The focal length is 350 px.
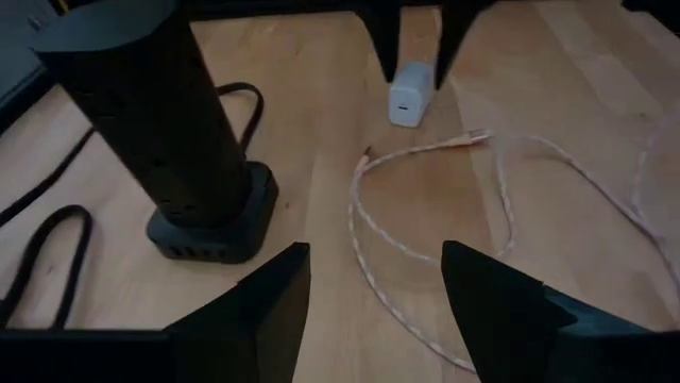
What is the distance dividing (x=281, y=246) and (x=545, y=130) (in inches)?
9.84

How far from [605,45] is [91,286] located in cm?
55.1

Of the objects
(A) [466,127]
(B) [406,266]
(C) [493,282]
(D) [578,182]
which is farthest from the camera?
(A) [466,127]

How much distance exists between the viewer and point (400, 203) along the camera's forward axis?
10.33 inches

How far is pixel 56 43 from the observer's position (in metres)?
0.141

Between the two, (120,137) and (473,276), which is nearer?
(473,276)

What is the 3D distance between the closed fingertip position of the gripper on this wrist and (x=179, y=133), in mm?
123

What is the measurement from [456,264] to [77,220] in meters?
0.309

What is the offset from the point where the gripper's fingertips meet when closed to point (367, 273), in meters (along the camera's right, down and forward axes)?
(0.006, 0.033, 0.115)

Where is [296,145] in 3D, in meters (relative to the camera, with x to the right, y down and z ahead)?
(-0.042, -0.045, 0.316)

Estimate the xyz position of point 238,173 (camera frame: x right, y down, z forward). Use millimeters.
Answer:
(-67, -13, 220)

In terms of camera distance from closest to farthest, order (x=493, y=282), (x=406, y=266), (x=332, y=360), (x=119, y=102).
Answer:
(x=493, y=282)
(x=119, y=102)
(x=332, y=360)
(x=406, y=266)

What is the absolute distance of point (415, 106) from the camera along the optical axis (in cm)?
30.2

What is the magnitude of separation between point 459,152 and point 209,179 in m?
0.203

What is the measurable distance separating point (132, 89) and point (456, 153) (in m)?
0.238

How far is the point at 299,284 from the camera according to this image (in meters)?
0.085

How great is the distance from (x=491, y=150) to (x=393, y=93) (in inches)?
3.82

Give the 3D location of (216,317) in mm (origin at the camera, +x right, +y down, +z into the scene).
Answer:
(-22, 22, 61)

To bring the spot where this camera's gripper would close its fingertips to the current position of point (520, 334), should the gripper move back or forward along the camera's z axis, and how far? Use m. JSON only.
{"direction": "back", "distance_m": 0.044}

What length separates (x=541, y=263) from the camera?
0.221 m

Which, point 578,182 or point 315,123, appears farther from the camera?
point 315,123

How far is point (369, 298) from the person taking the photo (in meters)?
0.216

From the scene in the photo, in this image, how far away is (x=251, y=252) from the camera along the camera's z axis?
0.234 meters

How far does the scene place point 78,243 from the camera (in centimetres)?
25.8

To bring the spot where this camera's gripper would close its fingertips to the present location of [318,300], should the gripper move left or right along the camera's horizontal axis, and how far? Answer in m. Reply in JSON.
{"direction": "left", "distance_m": 0.026}

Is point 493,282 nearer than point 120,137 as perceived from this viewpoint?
Yes

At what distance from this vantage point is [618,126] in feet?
0.982
